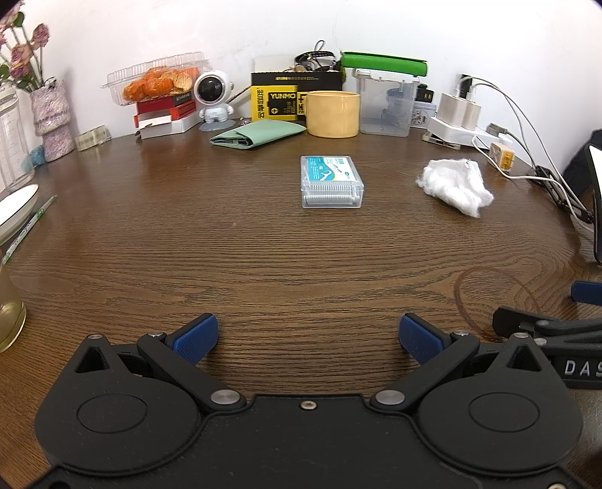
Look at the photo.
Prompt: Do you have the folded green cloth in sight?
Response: Yep.

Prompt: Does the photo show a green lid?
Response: Yep.

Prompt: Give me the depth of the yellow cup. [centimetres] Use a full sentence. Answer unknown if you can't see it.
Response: Relative to the camera, the yellow cup sits at a depth of 42.1 centimeters.

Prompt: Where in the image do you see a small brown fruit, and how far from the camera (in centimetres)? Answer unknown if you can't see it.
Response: unknown

